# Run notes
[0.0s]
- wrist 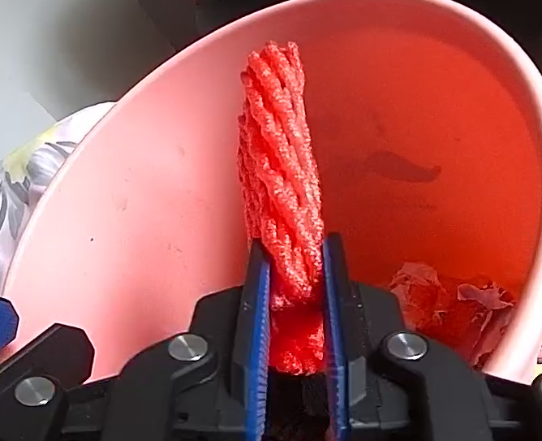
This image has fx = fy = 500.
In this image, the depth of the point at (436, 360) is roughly 79mm.
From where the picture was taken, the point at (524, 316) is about 92mm away.
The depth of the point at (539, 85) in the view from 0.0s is 119mm.
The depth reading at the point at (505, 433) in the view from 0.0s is 71mm.
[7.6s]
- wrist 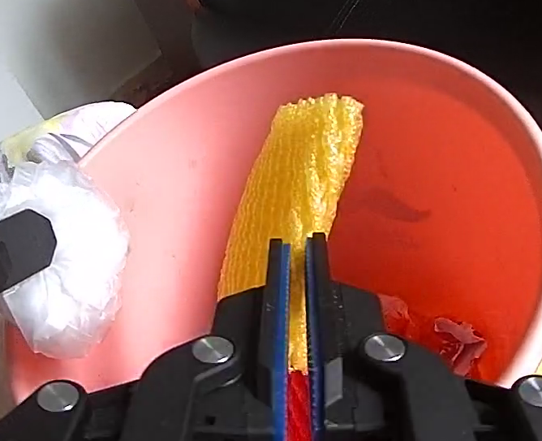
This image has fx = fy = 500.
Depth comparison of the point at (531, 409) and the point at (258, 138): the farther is the point at (258, 138).
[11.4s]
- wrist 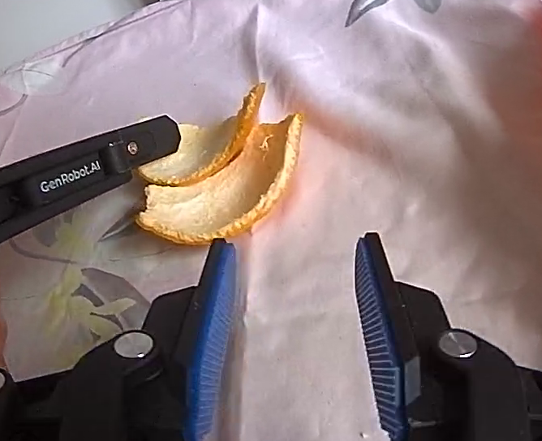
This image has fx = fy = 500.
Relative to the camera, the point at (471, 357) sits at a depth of 80mm.
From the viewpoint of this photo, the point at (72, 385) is 75mm away.
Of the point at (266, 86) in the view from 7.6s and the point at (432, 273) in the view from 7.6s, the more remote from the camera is the point at (432, 273) in the view from 7.6s.
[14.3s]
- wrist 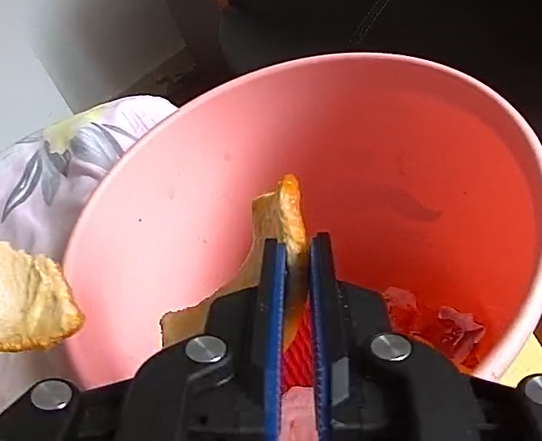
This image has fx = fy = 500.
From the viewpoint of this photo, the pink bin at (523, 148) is 189mm away.
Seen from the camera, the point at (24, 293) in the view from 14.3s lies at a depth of 145mm.
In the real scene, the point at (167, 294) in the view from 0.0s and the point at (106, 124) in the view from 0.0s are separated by 99mm, point to point.
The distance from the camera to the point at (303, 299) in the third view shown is 180mm.
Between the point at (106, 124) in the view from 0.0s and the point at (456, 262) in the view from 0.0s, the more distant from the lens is the point at (456, 262) in the view from 0.0s.
